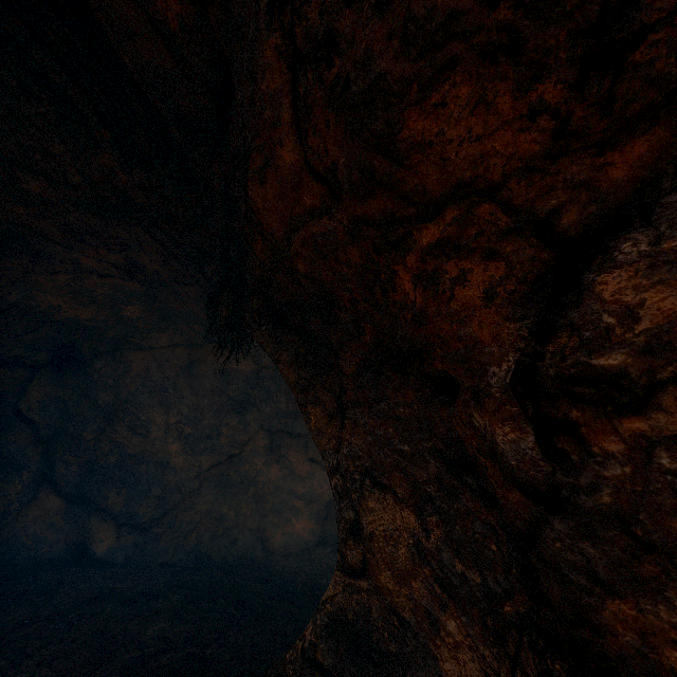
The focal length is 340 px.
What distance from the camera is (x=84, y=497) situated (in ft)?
21.9

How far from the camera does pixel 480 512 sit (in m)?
1.66

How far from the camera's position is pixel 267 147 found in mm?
1582

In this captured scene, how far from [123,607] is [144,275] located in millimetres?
4739

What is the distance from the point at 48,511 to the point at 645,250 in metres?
8.88

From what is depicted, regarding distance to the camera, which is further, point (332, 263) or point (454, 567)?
point (454, 567)

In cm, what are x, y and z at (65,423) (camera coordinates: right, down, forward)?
(-533, 166, 660)

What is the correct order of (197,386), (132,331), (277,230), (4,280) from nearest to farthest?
(277,230), (4,280), (132,331), (197,386)

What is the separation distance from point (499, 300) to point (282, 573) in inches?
269

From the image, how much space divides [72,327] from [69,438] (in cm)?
244

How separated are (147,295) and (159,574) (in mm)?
4715

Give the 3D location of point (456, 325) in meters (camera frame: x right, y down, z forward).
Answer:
(0.39, -0.04, 1.13)

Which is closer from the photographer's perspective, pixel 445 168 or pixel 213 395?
pixel 445 168

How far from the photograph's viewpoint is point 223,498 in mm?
7039

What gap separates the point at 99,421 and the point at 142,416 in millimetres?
731

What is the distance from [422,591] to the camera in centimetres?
201

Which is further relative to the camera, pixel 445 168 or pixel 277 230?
pixel 277 230

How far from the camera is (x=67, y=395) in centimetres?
661

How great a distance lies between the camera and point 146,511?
673cm

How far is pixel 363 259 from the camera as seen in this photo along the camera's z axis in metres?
1.40

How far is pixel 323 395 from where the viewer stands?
303cm

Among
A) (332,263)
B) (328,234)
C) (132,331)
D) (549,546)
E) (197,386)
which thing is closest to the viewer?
(549,546)

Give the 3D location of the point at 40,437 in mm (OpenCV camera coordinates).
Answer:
(-5632, 1871, 6402)
